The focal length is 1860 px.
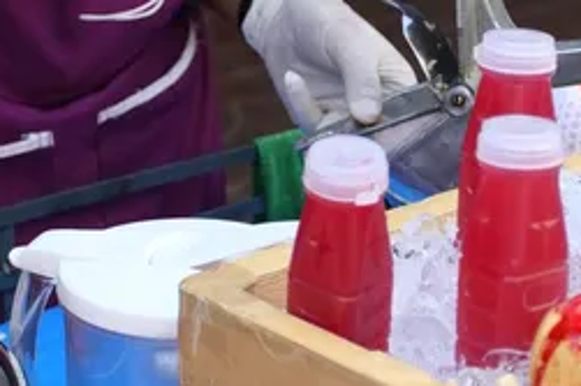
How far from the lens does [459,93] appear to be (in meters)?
1.79

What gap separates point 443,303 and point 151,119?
1.01m

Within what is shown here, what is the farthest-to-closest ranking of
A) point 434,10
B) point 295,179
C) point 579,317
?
point 434,10
point 295,179
point 579,317

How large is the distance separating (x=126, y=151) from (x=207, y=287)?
0.96 m

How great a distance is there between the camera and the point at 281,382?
1.23 metres

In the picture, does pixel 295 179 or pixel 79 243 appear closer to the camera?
pixel 79 243

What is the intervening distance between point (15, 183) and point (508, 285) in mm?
1065

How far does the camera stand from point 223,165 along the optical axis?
6.46ft

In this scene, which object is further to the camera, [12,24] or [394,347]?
[12,24]

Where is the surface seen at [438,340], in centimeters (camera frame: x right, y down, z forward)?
(10, 10, 125)

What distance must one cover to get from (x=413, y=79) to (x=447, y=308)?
0.79 metres

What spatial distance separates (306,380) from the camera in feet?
3.96

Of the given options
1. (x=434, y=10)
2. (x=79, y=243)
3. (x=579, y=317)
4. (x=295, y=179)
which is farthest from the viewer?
(x=434, y=10)

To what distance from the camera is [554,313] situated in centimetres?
114

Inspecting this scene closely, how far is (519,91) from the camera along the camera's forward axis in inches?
51.4

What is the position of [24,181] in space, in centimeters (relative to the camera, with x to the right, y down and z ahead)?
(-30, -1, 215)

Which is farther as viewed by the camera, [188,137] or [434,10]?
[434,10]

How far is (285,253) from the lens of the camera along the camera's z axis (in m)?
1.34

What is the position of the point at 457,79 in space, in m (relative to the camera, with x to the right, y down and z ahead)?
(0.16, -0.11, 1.80)

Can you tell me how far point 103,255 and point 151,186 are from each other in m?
0.46

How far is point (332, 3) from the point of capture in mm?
2128

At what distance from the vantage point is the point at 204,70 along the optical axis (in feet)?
7.69

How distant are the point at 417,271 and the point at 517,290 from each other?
0.15 m
